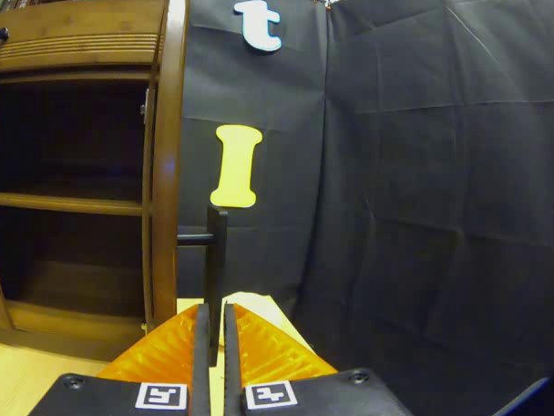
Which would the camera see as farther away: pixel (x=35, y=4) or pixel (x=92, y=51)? pixel (x=35, y=4)
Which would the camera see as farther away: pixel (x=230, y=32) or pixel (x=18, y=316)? pixel (x=230, y=32)
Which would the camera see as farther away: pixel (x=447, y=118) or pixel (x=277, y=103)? pixel (x=277, y=103)
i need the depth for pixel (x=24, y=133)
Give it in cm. 53.6 cm
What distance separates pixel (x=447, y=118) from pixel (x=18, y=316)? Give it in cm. 118.6 cm
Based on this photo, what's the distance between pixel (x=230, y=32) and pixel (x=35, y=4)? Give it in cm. 70.7 cm
